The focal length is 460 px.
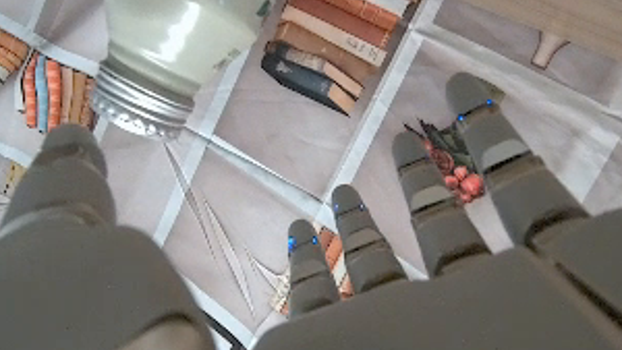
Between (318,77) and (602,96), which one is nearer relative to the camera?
(602,96)

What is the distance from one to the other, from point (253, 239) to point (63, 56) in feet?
1.18

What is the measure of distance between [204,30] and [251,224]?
36.8 centimetres

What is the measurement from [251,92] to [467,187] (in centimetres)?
24.9

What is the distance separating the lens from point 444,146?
44.1 centimetres

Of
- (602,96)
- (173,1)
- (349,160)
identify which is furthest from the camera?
(349,160)

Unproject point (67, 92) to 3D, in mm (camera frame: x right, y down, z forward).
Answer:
(-333, -104, 622)

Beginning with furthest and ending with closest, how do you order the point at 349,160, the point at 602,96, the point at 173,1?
the point at 349,160
the point at 602,96
the point at 173,1

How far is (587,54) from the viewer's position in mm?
405

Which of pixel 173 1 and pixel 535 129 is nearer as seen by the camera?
pixel 173 1

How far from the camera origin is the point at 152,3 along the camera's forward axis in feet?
0.50

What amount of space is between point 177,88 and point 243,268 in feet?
1.20

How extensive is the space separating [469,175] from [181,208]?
32.6 centimetres

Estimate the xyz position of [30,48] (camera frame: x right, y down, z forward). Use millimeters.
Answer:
(-397, -165, 642)

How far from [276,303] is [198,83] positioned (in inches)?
14.20

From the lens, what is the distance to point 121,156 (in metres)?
0.58

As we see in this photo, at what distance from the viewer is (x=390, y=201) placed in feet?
1.50

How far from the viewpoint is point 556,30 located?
1.299 ft

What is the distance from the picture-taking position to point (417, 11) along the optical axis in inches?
17.86

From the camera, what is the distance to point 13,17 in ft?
2.19

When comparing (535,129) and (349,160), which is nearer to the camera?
(535,129)

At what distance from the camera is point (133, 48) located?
0.16 metres

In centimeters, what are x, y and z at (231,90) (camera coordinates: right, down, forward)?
(-9.2, -9.0, 52.9)
